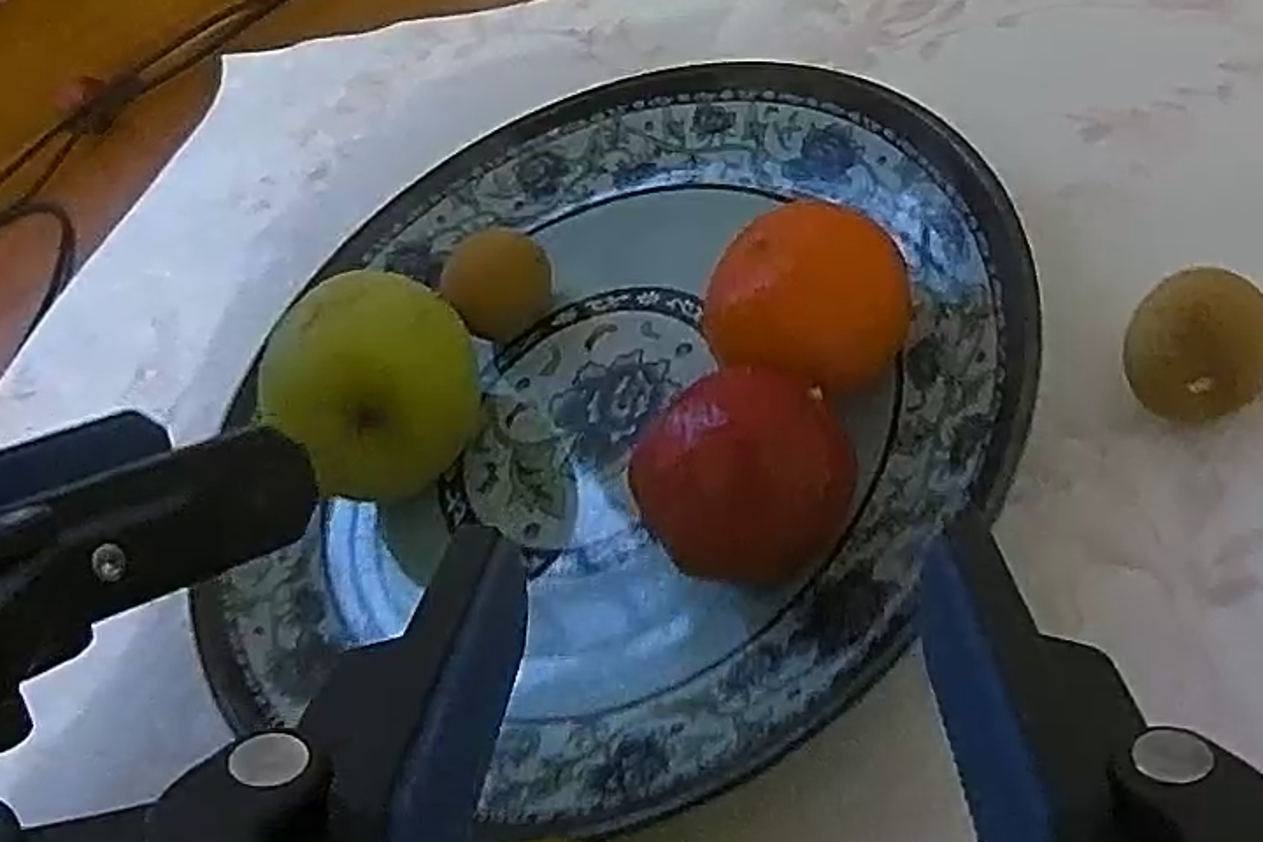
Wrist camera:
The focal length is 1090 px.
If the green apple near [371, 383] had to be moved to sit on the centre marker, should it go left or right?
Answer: right
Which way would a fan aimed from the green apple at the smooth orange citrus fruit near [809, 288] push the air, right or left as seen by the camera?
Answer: right
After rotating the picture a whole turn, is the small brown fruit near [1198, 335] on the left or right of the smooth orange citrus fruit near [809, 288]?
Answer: right
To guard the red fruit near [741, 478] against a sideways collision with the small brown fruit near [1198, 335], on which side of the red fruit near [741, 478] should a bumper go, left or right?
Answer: right
